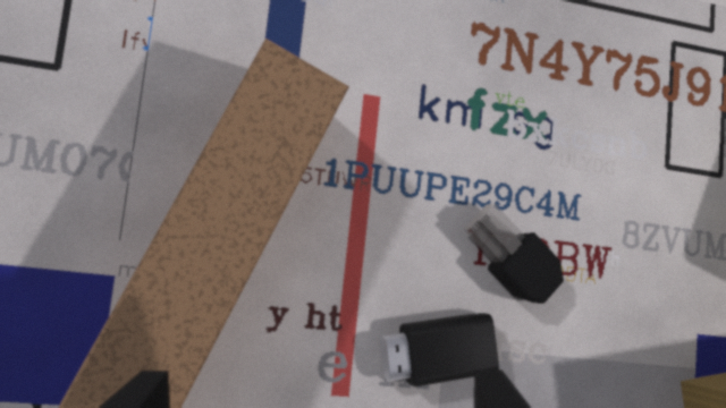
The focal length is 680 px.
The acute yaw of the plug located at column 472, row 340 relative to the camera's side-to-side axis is 7 deg.
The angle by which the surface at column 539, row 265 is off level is 0 deg.
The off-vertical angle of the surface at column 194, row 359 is 89 deg.
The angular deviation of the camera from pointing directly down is 15 deg.
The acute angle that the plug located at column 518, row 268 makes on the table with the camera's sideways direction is 45 deg.
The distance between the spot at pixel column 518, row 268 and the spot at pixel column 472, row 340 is 2.7 centimeters.
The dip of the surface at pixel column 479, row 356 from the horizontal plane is 1 deg.
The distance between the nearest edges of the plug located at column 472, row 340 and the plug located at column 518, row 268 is 1.1 centimeters.
